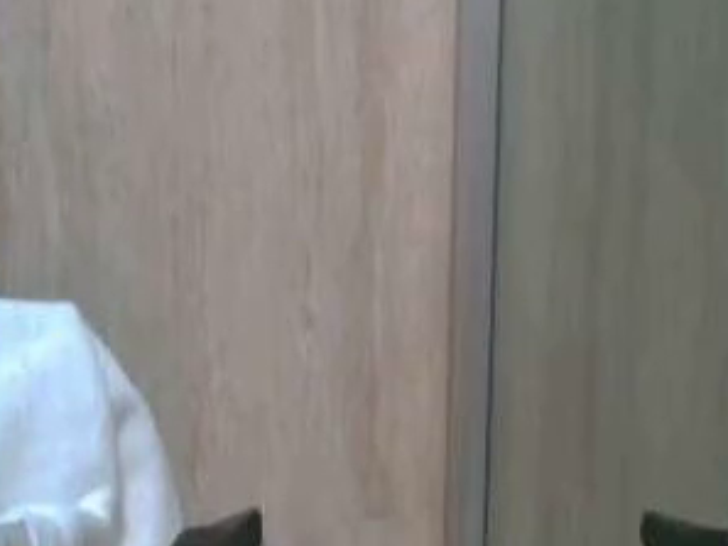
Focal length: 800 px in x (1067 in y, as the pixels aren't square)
the point at column 439, row 292 distance to camera = 0.753 m
distance camera to the point at column 327, row 238 = 0.720 m
the point at column 400, row 473 vs the point at column 57, row 126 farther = The point at column 400, row 473
sensor-to-point at column 535, row 214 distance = 0.636 m
camera-to-point at column 349, row 55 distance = 0.702 m
